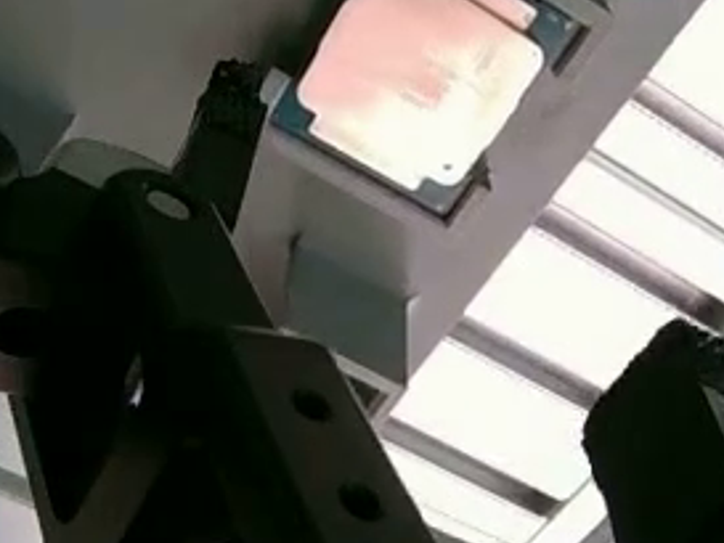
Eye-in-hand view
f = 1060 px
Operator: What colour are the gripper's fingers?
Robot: black
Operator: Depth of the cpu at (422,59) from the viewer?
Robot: about 227 mm
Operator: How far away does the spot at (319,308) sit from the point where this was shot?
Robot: about 246 mm
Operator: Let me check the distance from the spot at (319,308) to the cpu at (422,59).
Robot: about 62 mm
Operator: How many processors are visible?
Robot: one
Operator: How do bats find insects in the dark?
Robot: Many bats use echolocation, listening for echoes of their own calls.
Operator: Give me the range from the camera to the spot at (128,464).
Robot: about 99 mm
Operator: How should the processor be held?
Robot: gently, by its edges
